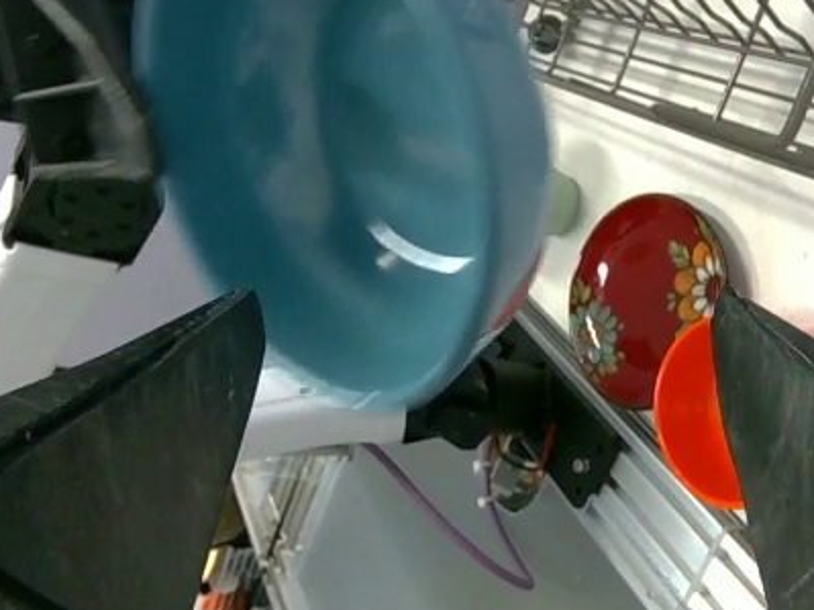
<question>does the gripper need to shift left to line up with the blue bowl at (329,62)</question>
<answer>Yes</answer>
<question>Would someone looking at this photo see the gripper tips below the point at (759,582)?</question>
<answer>No.</answer>
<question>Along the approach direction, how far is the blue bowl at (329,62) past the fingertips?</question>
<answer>I'd say 3.1 inches.</answer>
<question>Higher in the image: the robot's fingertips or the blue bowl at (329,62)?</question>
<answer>The blue bowl at (329,62) is higher in the image.</answer>
